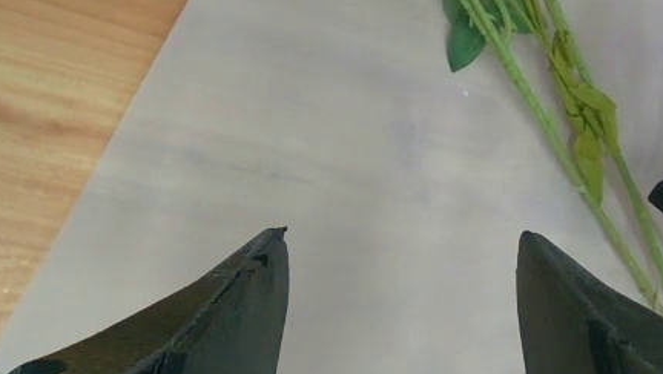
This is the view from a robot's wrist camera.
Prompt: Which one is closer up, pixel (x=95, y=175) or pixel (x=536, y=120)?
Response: Pixel (x=95, y=175).

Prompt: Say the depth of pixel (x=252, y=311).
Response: Approx. 11.4 centimeters.

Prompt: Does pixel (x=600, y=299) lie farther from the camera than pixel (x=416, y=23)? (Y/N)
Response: N.

